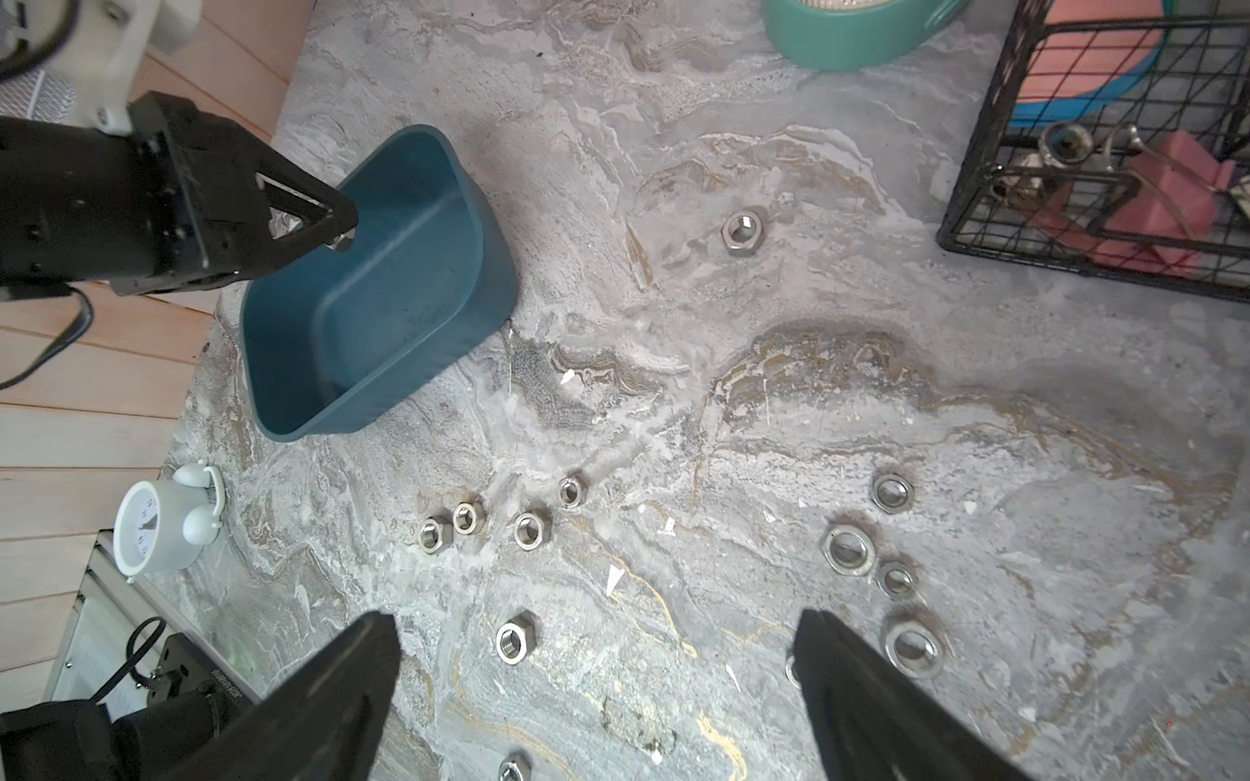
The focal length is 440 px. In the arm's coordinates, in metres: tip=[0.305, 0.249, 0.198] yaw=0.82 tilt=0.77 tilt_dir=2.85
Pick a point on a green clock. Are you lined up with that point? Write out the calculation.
Green clock: pixel (845, 41)
Spot straight below the gripper: (724, 540)
Offset right in the picture ≈ 0.089 m
Offset up in the picture ≈ 0.276 m
Picture right, in the arm's axes = (cos(yaw), sin(yaw)) = (cos(0.82), sin(0.82)) = (0.682, 0.731)
Picture up, in the arm's axes = (-sin(yaw), cos(yaw)) = (-0.731, 0.682)
Move = offset right · picture right + offset up · picture up = 0.089 · (0.682, 0.731) + 0.276 · (-0.731, 0.682) = (-0.141, 0.253) m
Target = tip + move = (0.305, 0.249) + (-0.141, 0.253) = (0.164, 0.502) m
Length of the move = √((-0.141)² + 0.253²) = 0.290 m
Lined up (within 0.02 m)? 0.290 ≥ 0.02, so no
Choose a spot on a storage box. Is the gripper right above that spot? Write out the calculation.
Storage box: pixel (378, 317)
Spot straight below the gripper: (724, 540)
Offset right in the picture ≈ -0.303 m
Offset up in the picture ≈ 0.171 m
Picture right, in the arm's axes = (cos(yaw), sin(yaw)) = (cos(0.82), sin(0.82)) = (0.682, 0.731)
Picture up, in the arm's axes = (-sin(yaw), cos(yaw)) = (-0.731, 0.682)
Move = offset right · picture right + offset up · picture up = -0.303 · (0.682, 0.731) + 0.171 · (-0.731, 0.682) = (-0.332, -0.105) m
Target = tip + move = (0.305, 0.249) + (-0.332, -0.105) = (-0.027, 0.144) m
Length of the move = √((-0.332)² + (-0.105)²) = 0.348 m
Lined up (within 0.02 m)? 0.348 ≥ 0.02, so no
